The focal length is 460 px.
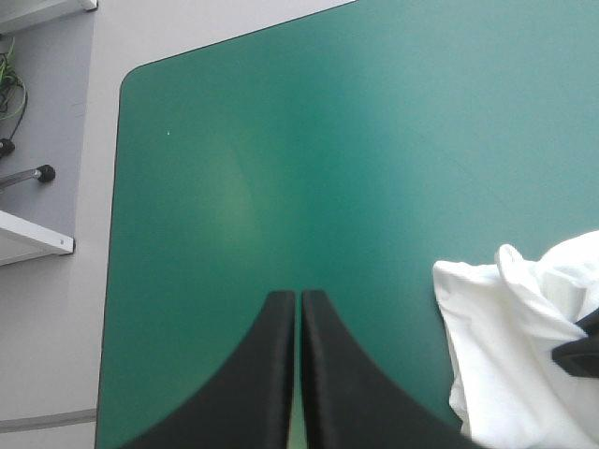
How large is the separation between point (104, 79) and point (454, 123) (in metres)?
1.848

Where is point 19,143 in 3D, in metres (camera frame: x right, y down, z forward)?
(-1.183, -0.249, 2.003)

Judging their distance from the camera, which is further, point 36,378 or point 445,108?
point 36,378

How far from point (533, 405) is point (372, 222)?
202 mm

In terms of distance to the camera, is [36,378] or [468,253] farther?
[36,378]

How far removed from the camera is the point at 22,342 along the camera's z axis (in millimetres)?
1608

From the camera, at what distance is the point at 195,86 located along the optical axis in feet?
1.985

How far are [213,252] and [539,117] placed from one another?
35.7 centimetres

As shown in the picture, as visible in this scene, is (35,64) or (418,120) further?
(35,64)

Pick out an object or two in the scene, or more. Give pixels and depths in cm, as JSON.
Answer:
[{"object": "T-shirt", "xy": [524, 374], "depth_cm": 37.9}, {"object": "counter", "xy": [328, 140], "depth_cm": 51.4}]

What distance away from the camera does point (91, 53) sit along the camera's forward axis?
2.071m

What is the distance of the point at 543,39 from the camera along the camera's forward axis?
48.2 centimetres

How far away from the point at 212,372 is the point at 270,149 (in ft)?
0.811

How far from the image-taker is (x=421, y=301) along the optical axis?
423 millimetres

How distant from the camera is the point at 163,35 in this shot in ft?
6.444

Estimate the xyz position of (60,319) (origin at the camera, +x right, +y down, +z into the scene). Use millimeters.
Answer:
(-803, 404, 1596)

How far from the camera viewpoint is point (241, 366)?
0.081 meters

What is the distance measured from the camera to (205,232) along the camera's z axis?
51.8 cm
